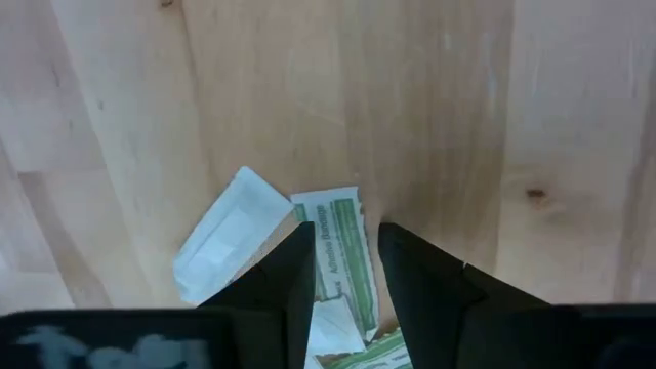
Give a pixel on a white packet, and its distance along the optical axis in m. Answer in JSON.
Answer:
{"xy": [228, 235], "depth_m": 0.097}

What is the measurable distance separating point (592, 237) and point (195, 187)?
0.342ft

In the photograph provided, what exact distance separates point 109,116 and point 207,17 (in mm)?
39

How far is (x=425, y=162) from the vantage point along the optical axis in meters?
0.08

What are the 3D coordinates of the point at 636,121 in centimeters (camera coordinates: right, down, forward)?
(6.6, -1.4, 7.1)

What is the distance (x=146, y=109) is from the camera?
0.09 meters

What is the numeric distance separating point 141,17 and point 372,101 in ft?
0.19

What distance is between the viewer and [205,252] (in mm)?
101

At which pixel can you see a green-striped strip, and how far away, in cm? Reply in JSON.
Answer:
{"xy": [338, 246], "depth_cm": 9.3}

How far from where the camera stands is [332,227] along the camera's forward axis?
0.298 feet

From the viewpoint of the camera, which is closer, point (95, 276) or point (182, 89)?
point (182, 89)

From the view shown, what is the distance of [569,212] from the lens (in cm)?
8.1

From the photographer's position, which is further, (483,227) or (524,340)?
(483,227)

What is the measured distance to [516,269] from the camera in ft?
0.29

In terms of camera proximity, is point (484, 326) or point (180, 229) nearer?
point (484, 326)

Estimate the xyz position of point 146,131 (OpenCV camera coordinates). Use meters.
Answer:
(-0.048, -0.014, 0.089)

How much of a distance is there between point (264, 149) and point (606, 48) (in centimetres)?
7.7

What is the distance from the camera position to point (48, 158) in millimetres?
98

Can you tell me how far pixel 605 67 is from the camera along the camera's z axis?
68 mm
